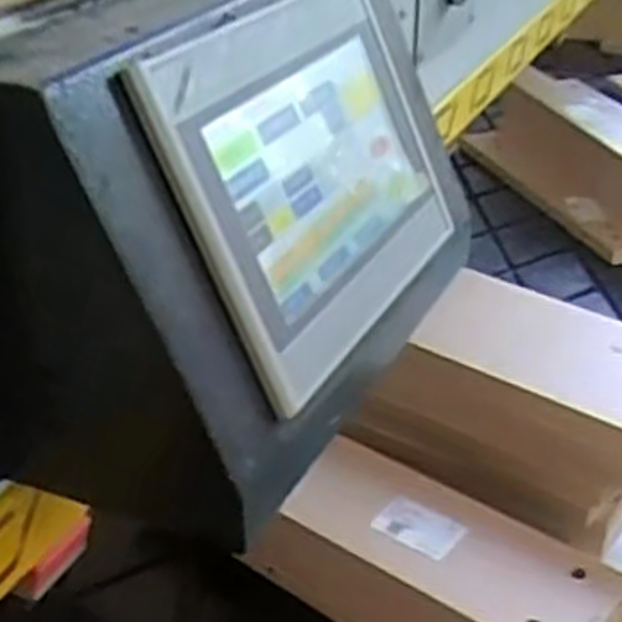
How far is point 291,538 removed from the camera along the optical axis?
0.728 m

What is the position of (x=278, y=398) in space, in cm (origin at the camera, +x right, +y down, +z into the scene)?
(-1.3, 3.5, 41.4)

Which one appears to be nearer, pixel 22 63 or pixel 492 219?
pixel 22 63

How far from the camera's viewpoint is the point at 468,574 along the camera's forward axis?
0.680 m

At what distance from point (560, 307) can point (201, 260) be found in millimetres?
547

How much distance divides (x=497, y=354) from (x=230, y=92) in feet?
1.447

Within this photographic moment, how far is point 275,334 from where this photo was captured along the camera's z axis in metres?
0.415

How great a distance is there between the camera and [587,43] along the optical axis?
2.073 meters

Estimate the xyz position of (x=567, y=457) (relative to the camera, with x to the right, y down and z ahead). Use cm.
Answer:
(19.4, 11.1, 76.9)

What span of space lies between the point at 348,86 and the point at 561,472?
40.0 cm

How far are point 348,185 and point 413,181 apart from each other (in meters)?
0.057

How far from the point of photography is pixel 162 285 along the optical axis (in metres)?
0.375

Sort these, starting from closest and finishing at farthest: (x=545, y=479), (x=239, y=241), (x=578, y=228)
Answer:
(x=239, y=241)
(x=545, y=479)
(x=578, y=228)

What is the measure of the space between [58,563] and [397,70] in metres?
0.408

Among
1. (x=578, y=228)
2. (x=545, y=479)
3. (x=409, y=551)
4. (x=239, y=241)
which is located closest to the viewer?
(x=239, y=241)

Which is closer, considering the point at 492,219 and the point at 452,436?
the point at 452,436

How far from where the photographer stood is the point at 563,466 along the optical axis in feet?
2.540

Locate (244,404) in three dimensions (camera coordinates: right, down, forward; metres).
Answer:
(-0.026, 0.036, 0.403)

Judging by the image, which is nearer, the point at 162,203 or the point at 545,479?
the point at 162,203

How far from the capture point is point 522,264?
4.064 ft

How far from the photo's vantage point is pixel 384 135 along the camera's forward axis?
52.4 cm

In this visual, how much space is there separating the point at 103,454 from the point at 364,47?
23.8 centimetres

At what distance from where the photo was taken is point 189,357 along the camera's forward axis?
1.261ft
